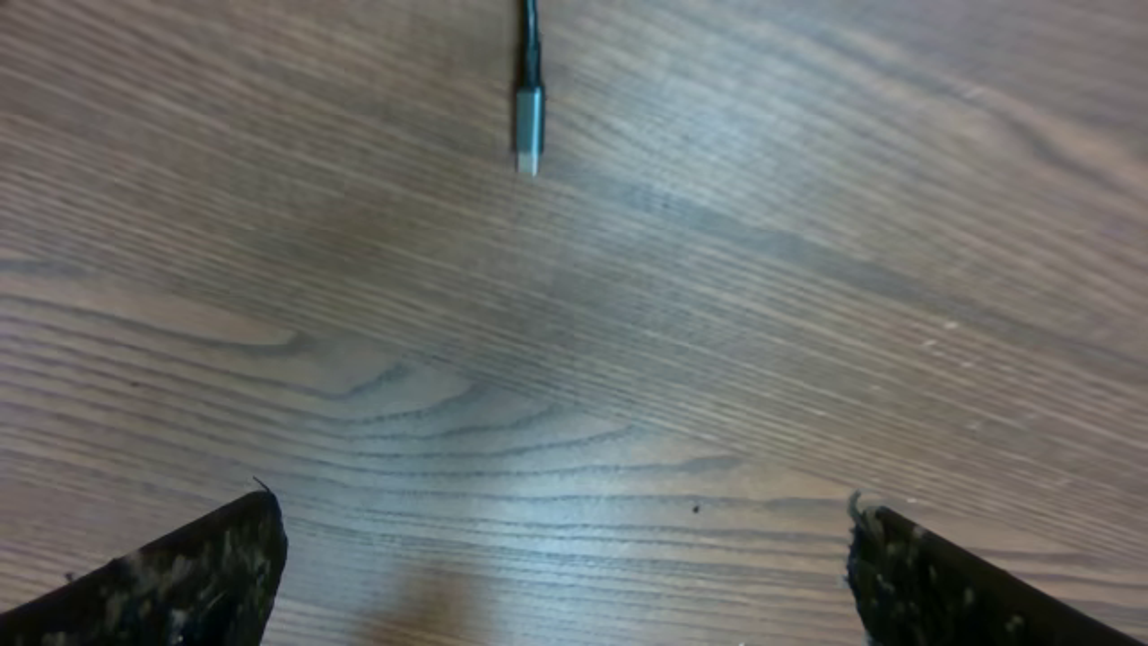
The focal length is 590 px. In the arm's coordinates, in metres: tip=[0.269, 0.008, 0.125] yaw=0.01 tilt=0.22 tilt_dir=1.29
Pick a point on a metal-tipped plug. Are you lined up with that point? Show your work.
Metal-tipped plug: at (531, 92)
Where the gripper would land: (551, 328)
Error right in the image ≈ -0.006 m
Error up in the image ≈ 0.084 m
Image right, in the arm's axes = (cos(yaw), sin(yaw)) = (cos(0.01), sin(0.01)) = (1.000, 0.010)
Image up, in the arm's axes = (-sin(yaw), cos(yaw)) = (-0.010, 1.000)
Move = error right × image right + error up × image up = -0.006 × (1.000, 0.010) + 0.084 × (-0.010, 1.000) = (-0.007, 0.084) m
New position = tip + move = (0.269, 0.008) + (-0.007, 0.084) = (0.262, 0.092) m
Distance to move = √((-0.007)² + 0.084²) = 0.084 m
Lined up (within 0.02 m)? 0.084 ≥ 0.02, so no
